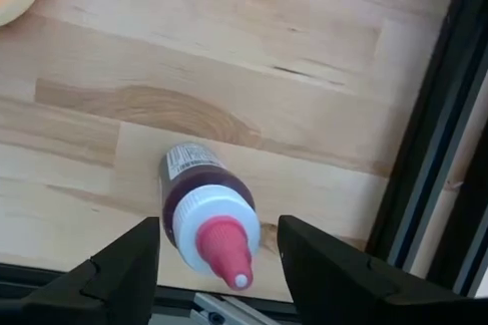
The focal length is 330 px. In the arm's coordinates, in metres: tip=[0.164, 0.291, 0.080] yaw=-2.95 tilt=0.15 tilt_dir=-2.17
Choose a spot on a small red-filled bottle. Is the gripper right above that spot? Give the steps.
Small red-filled bottle: at (209, 217)
Spot straight below the gripper: (227, 235)
Offset right in the picture ≈ -0.007 m
Offset up in the picture ≈ 0.006 m
Picture right, in the arm's axes = (cos(yaw), sin(yaw)) = (cos(-2.95), sin(-2.95)) = (-0.982, -0.190)
Picture up, in the arm's axes = (-sin(yaw), cos(yaw)) = (0.190, -0.982)
Move = offset right × picture right + offset up × picture up = -0.007 × (-0.982, -0.190) + 0.006 × (0.190, -0.982) = (0.008, -0.005) m
New position = tip + move = (0.164, 0.291) + (0.008, -0.005) = (0.172, 0.286) m
Length of the move = √(0.008² + (-0.005)²) = 0.009 m
Lined up (within 0.02 m)? 0.009 < 0.02, so yes
